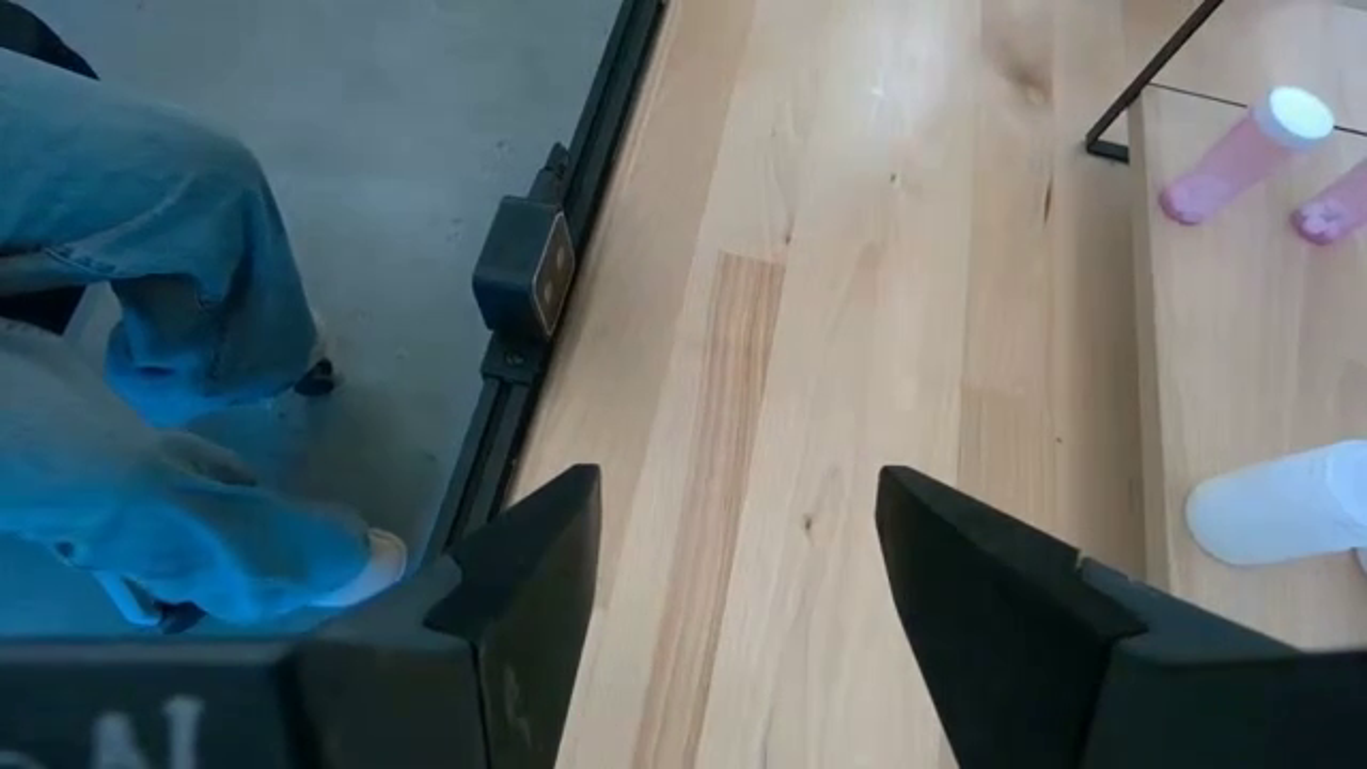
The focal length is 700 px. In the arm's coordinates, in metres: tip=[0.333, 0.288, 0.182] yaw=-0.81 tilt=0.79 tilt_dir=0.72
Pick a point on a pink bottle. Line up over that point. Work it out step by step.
Pink bottle: pixel (1284, 127)
Where the gripper would land: (685, 629)
Error right in the picture ≈ 0.233 m
Error up in the picture ≈ 0.179 m
Picture right, in the arm's axes = (cos(yaw), sin(yaw)) = (cos(-0.81), sin(-0.81)) = (0.689, -0.724)
Picture up, in the arm's axes = (-sin(yaw), cos(yaw)) = (0.724, 0.689)
Move = error right · picture right + error up · picture up = 0.233 · (0.689, -0.724) + 0.179 · (0.724, 0.689) = (0.290, -0.045) m
New position = tip + move = (0.333, 0.288) + (0.290, -0.045) = (0.623, 0.243) m
Length of the move = √(0.290² + (-0.045)²) = 0.293 m
Lined up to begin with (within 0.02 m)? 0.293 ≥ 0.02, so no
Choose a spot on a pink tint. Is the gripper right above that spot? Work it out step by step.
Pink tint: pixel (1246, 157)
Where the gripper would land: (685, 629)
Error right in the picture ≈ 0.233 m
Error up in the picture ≈ 0.180 m
Picture right, in the arm's axes = (cos(yaw), sin(yaw)) = (cos(-0.81), sin(-0.81)) = (0.689, -0.724)
Picture up, in the arm's axes = (-sin(yaw), cos(yaw)) = (0.724, 0.689)
Move = error right · picture right + error up · picture up = 0.233 · (0.689, -0.724) + 0.180 · (0.724, 0.689) = (0.291, -0.045) m
New position = tip + move = (0.333, 0.288) + (0.291, -0.045) = (0.624, 0.243) m
Length of the move = √(0.291² + (-0.045)²) = 0.294 m
Lined up (within 0.02 m)? 0.294 ≥ 0.02, so no
